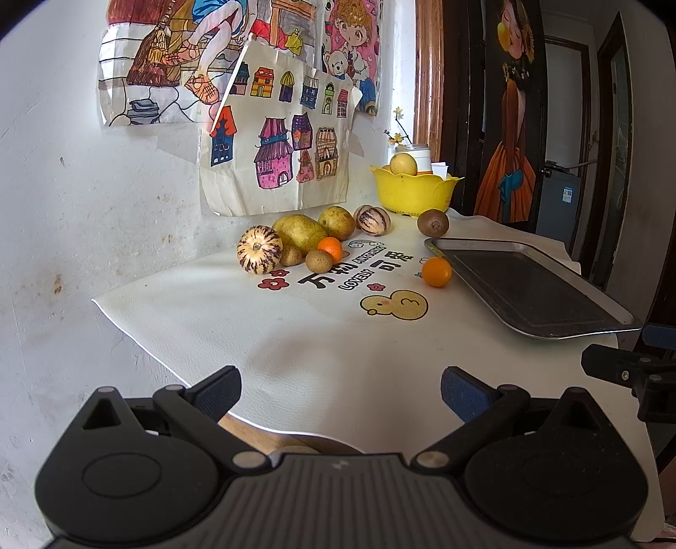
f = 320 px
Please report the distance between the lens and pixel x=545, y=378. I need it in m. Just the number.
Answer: 0.190
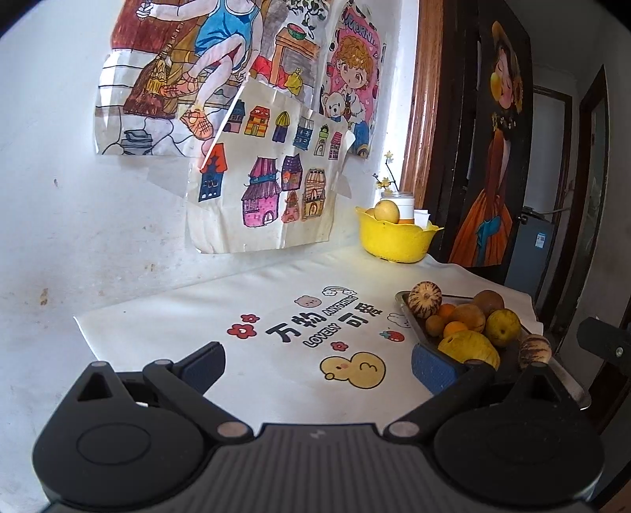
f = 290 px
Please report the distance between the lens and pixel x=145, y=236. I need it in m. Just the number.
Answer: 0.306
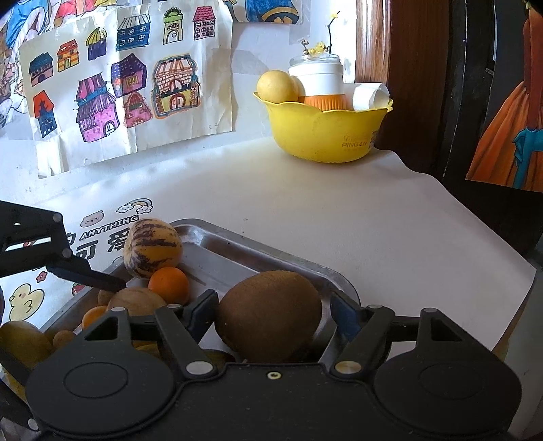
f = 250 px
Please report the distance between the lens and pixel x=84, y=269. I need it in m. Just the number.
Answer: 0.132
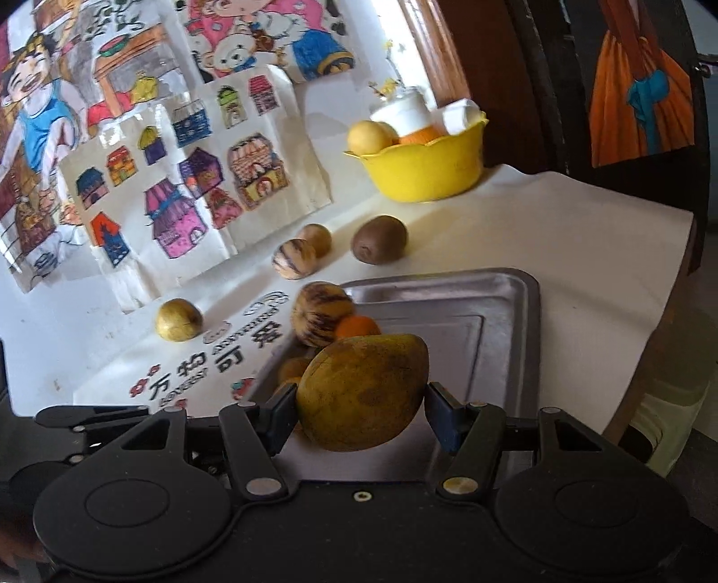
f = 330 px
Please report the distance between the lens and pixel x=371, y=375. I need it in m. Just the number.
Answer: 0.115
